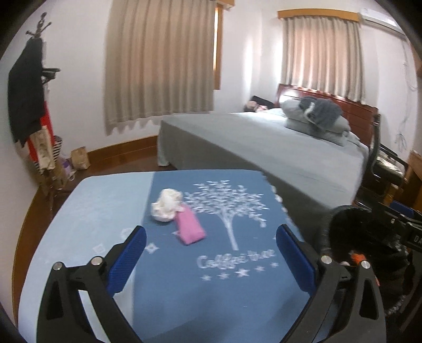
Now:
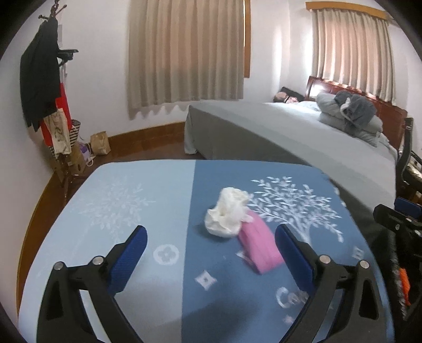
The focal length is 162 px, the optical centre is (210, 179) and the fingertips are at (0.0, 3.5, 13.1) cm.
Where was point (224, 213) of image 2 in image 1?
[163, 205]
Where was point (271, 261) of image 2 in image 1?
[193, 236]
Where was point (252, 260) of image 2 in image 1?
[181, 236]
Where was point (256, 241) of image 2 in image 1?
[184, 223]
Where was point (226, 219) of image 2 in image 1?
[163, 209]
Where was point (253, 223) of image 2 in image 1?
[183, 212]
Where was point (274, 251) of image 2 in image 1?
[196, 230]
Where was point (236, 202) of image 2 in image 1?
[170, 197]
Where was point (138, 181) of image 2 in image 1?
[112, 189]
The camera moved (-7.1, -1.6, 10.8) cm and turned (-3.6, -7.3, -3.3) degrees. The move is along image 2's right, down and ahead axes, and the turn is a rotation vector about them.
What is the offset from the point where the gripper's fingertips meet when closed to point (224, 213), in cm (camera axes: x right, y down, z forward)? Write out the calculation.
Match in image 1: (163, 205)
Lens distortion: too large to triangulate
Depth by eye ≈ 19.1 cm
Right of the camera = (x - centre x) · depth / focal length = (224 - 210) · 19.1 / 162 = 1.7 cm
Down from the camera = (y - centre y) · depth / focal length = (213 - 179) · 19.1 / 162 = 4.0 cm
From the fingertips = (right, down, depth) - fingertips = (1.7, 4.0, 19.1) - (0.0, 3.5, 13.1) = (1.7, 0.5, 6.0) cm
Is that point where the fingertips would close? no
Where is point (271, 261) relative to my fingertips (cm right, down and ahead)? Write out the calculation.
Match in image 1: (193, 236)
Lens distortion: too large to triangulate
Depth by eye ≈ 16.0 cm
Right of the camera ≈ 7.0 cm
Down from the camera ≈ 9.3 cm
From the fingertips = (right, down, depth) - fingertips = (7.0, 9.3, 16.0) - (0.0, 3.5, 13.1) = (7.0, 5.8, 2.9) cm
Is that point where the fingertips would close? no
